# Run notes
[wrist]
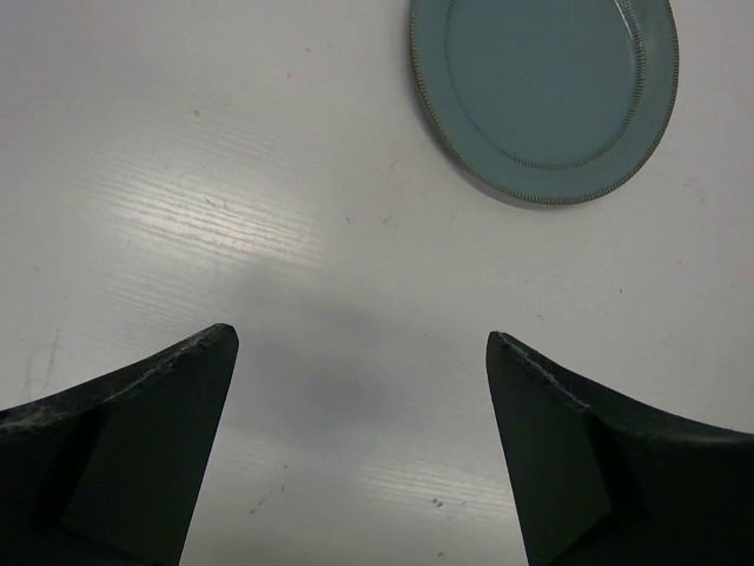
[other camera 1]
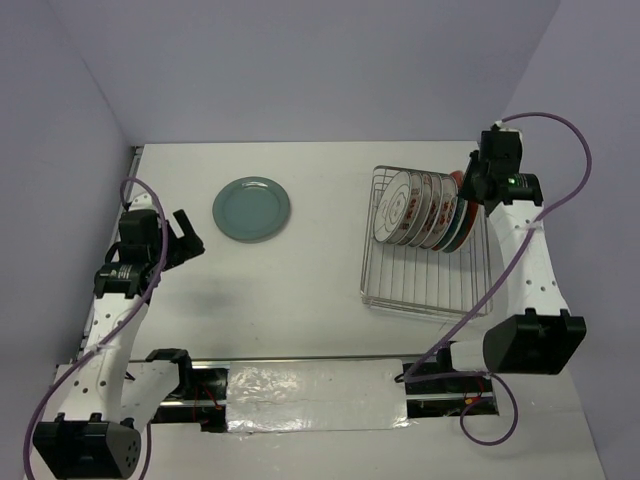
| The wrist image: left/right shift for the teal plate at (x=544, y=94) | 12.7 cm right |
